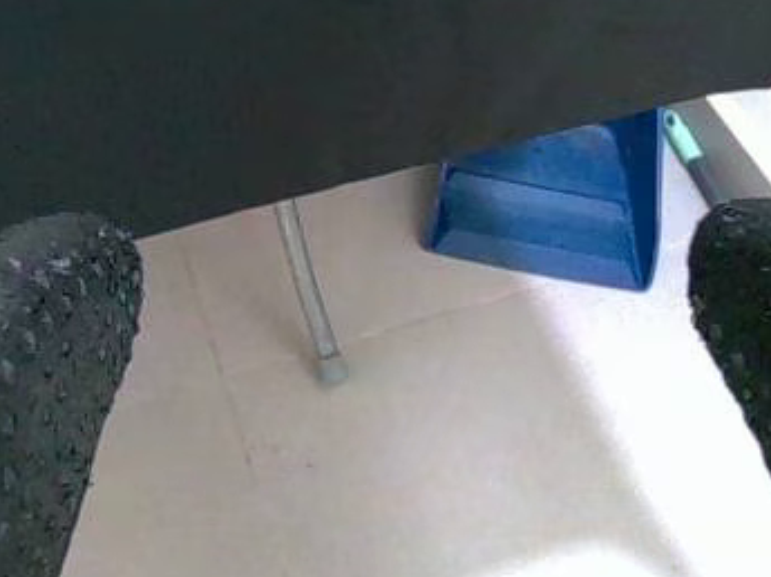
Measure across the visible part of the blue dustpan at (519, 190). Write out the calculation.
True span ≈ 21.6 cm
Endpoints: (438, 185), (658, 201)
Span in pixels = √((658 - 438)² + (201 - 185)²) = 221 px
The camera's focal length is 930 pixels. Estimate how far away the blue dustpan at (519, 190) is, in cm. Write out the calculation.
Depth = focal length × true span / span in pixels = 930 × 21.6 / 221 = 90.9 cm
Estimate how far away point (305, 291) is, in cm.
81.1
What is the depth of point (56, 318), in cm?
7.7
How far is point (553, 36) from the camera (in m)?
0.29
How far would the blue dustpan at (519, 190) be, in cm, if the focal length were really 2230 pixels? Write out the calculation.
Depth = focal length × true span / span in pixels = 2230 × 21.6 / 221 = 218.0 cm
